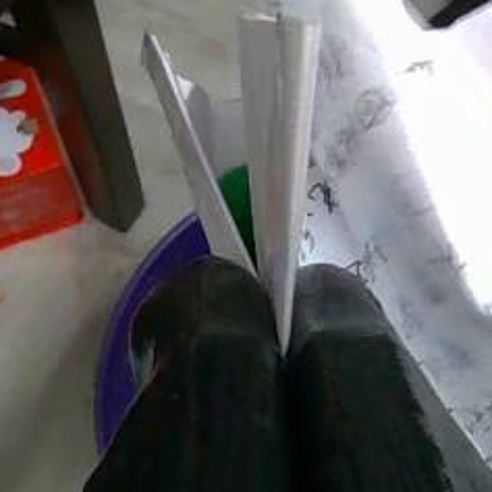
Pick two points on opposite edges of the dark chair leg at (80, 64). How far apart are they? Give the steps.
Actual size ≈ 4.7 cm
Edge pixels: (42, 75), (107, 58)
Size in pixels = √((107 − 42)² + (75 − 58)²) = 67 px
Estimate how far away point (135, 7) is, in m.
0.895
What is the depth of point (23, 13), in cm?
52.5
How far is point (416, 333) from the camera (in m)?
0.122
